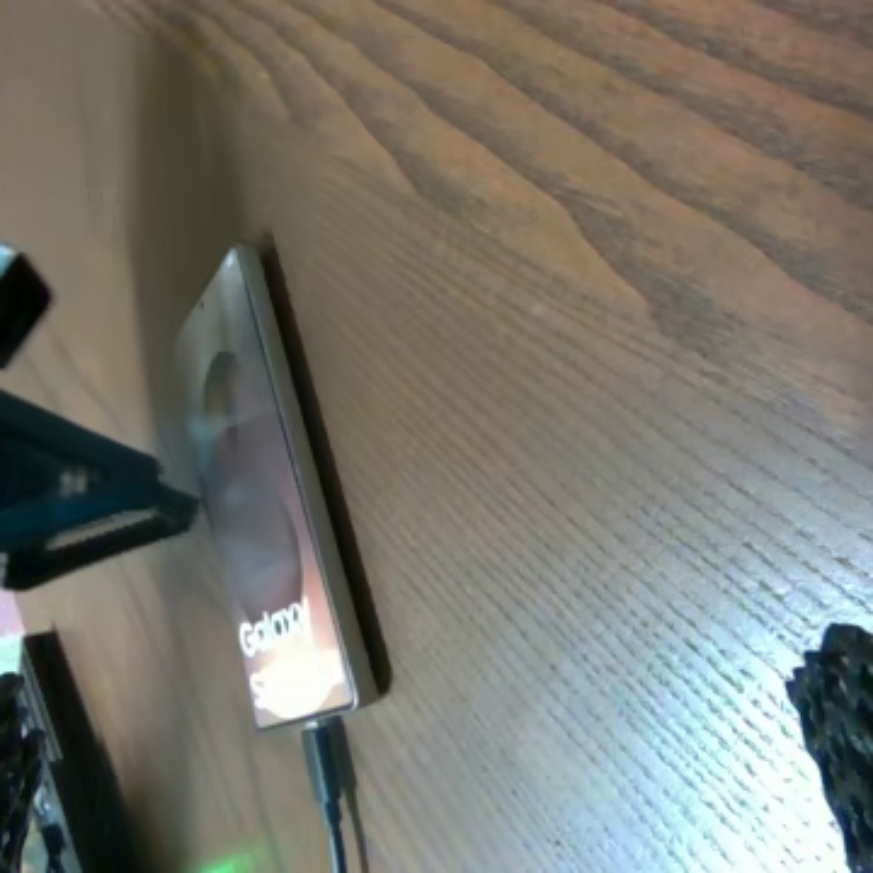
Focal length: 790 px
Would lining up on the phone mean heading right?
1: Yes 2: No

2

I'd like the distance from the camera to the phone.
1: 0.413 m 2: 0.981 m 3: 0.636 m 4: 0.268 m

4

